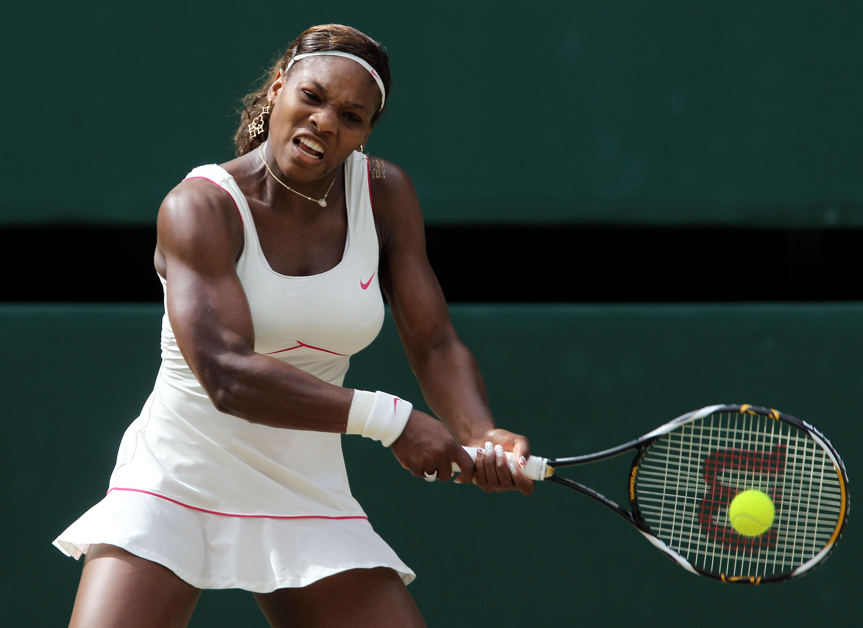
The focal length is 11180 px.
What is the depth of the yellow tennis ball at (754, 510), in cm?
1537.8
